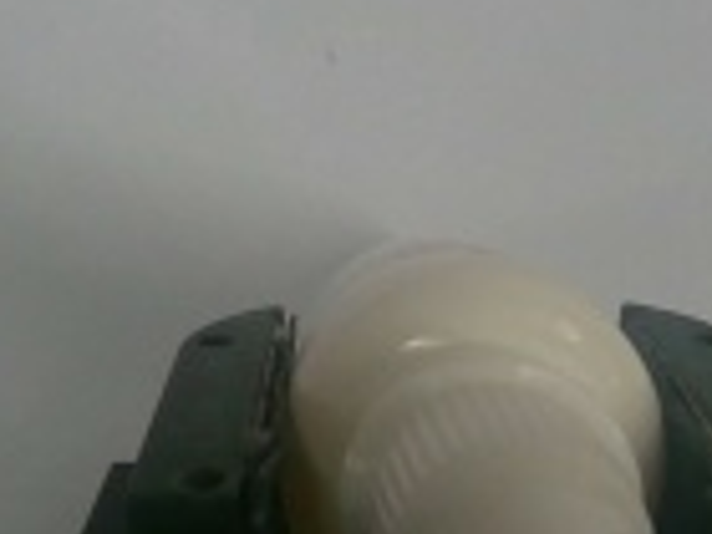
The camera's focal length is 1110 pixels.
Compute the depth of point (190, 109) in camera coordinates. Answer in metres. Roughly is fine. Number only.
0.15
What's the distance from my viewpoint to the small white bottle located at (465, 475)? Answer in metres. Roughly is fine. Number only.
0.07
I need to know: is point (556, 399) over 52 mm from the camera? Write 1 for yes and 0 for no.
1
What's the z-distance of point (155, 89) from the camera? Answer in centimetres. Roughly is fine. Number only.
15
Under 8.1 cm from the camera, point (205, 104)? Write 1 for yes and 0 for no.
0
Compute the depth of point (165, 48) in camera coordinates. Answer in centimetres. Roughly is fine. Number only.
15
